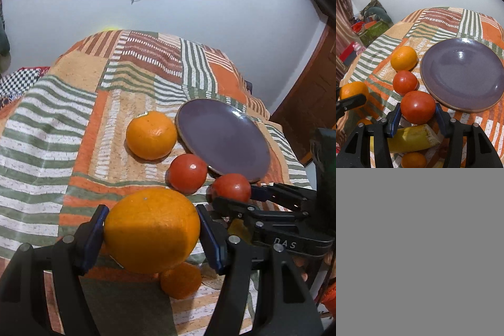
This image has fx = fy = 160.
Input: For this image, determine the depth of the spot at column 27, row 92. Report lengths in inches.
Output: It's about 6.1 inches away.
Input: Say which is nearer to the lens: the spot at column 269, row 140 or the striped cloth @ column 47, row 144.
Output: The striped cloth @ column 47, row 144, it seems.
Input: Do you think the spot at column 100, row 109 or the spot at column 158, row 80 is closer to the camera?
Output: Should be the spot at column 100, row 109.
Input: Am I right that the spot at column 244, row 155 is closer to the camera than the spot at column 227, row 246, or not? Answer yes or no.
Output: No.
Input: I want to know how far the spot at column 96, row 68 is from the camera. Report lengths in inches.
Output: About 10.7 inches.
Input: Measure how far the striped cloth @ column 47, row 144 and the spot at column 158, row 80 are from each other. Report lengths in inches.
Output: It's about 11.3 inches.
